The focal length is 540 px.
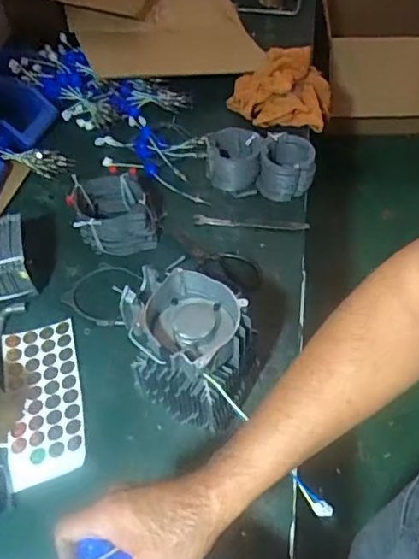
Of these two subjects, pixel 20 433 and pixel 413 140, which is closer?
pixel 20 433

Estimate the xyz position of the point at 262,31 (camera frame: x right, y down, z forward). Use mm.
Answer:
(142, -650, 1400)

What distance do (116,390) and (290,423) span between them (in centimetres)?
44.0

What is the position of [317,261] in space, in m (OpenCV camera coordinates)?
(0.397, -0.068, 1.936)

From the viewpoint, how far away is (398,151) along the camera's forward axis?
2.235 meters

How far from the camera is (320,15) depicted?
6.165 ft

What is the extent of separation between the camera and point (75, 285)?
912 millimetres

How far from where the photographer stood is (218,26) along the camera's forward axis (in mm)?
1315

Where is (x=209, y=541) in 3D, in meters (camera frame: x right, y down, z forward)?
(0.001, 0.200, 0.413)

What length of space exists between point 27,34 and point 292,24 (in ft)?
2.202

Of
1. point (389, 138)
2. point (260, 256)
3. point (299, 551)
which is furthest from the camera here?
point (389, 138)

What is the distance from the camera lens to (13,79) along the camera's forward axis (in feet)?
3.750

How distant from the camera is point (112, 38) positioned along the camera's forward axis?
1.311 m

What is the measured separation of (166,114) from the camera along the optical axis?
116.4 centimetres

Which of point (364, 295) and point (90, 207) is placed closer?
point (364, 295)

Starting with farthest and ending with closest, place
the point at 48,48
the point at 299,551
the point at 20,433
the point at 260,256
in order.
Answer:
1. the point at 299,551
2. the point at 48,48
3. the point at 260,256
4. the point at 20,433

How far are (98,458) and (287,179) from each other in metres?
0.585

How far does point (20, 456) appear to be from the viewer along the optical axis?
737 millimetres

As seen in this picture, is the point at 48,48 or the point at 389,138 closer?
the point at 48,48

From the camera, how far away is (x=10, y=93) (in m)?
1.138

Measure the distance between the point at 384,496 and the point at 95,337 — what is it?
0.948 metres

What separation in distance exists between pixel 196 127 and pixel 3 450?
2.432ft

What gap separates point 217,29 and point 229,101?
0.241 meters
